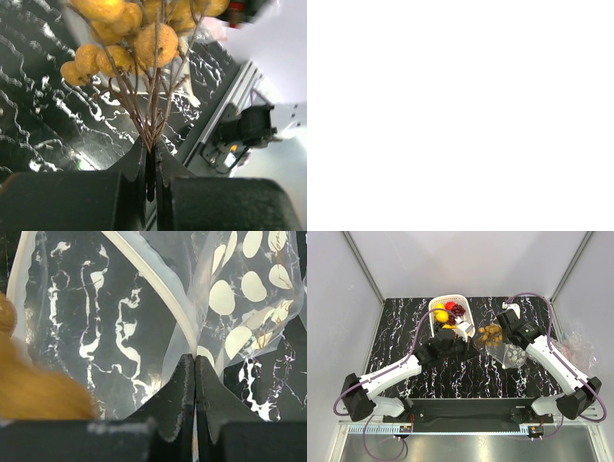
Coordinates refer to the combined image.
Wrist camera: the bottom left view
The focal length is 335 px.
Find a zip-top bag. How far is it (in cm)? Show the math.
Position in the image: (255, 274)
Edge pixels: (11, 274), (300, 291)
Apparent size = √((300 - 11)² + (291 - 274)²) = 289 px
Actual size ≈ 31.1 cm
Distance from the camera = focal length × actual size / apparent size = 335 × 31.1 / 289 = 36.1 cm
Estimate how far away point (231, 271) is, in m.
0.341
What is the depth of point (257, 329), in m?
0.371
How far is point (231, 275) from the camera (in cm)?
34.1
